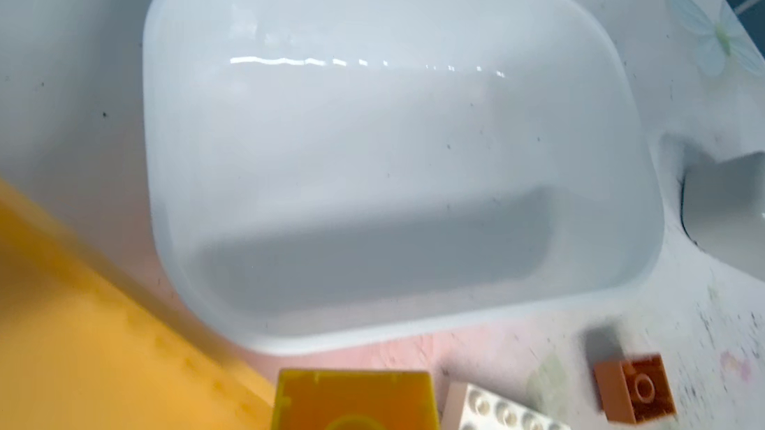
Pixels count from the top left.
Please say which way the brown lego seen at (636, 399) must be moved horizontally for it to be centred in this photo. Left
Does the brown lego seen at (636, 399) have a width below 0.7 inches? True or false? False
